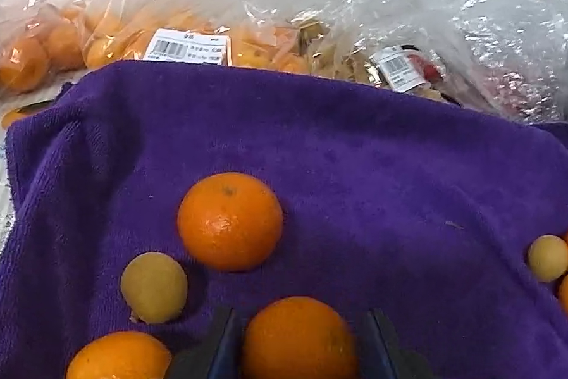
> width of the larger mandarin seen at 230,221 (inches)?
Around 1.7in.
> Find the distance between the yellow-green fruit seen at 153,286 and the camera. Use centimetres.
Around 12.5cm.
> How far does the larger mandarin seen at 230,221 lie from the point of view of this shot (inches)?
Around 5.6in.
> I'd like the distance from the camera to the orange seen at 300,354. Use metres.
Around 0.102m.
